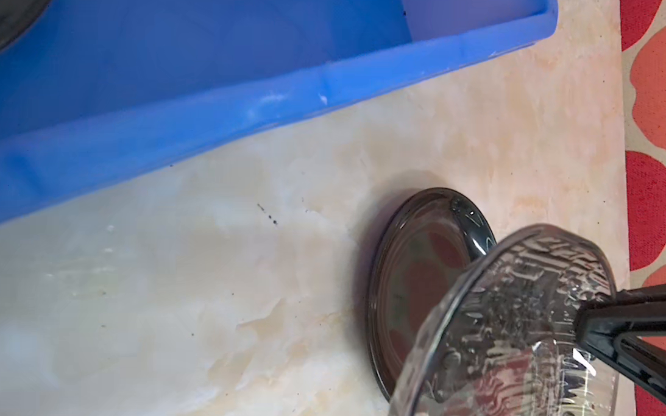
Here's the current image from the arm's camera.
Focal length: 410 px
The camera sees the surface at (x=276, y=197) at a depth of 222 mm.
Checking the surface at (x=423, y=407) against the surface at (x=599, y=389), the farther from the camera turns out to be the surface at (x=599, y=389).
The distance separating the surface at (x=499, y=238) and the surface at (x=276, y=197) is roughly 222 mm.
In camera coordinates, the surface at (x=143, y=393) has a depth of 177 mm.
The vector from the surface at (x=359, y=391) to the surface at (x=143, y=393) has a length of 120 mm.
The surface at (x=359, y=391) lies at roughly 243 mm from the camera.
